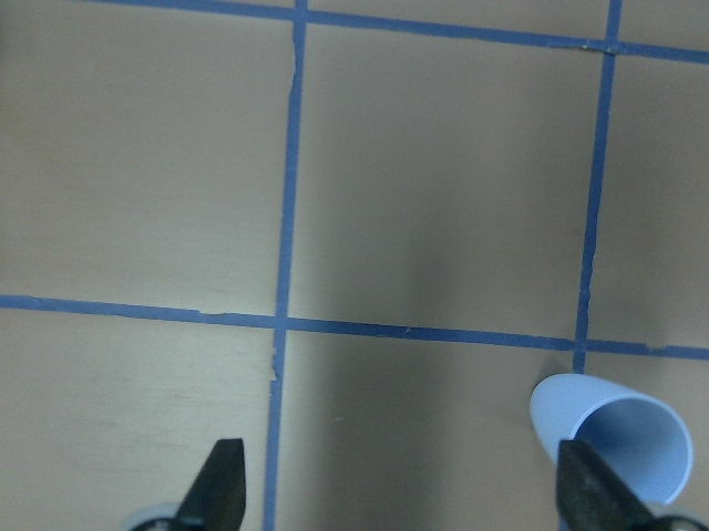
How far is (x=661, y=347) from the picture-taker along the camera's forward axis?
16.49 inches

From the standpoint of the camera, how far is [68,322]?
406 millimetres

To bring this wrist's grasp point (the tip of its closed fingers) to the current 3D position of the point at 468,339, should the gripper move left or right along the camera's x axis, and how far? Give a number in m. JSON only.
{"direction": "right", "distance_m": 0.077}

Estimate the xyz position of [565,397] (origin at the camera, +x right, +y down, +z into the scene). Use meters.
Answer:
(0.147, 0.092, 0.363)

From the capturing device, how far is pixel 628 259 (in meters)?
0.415

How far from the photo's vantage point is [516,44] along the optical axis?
0.405 metres

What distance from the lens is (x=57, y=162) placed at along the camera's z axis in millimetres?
400

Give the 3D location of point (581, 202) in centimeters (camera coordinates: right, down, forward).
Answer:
(17.9, -5.2, 41.2)

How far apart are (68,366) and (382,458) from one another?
26.2cm

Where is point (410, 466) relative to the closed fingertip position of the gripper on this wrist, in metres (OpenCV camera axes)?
(0.031, 0.104, 0.257)

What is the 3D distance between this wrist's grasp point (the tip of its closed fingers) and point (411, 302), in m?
0.255

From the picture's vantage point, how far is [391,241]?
0.410 m

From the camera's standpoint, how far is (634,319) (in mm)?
417

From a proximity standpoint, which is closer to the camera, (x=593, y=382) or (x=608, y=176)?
(x=593, y=382)

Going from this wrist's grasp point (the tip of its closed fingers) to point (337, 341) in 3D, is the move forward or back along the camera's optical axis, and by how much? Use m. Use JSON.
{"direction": "forward", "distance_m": 0.252}

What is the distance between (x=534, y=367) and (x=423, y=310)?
10.2 cm

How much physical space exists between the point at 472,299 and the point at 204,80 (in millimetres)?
273

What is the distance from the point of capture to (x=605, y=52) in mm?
406

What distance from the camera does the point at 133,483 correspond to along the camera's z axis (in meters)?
0.413

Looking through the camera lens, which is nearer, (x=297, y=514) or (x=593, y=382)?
(x=593, y=382)

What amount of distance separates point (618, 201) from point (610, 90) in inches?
3.51

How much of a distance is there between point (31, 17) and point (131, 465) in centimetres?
36.0

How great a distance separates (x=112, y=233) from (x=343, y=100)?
210mm

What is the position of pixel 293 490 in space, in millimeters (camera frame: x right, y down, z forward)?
(-52, 181, 416)
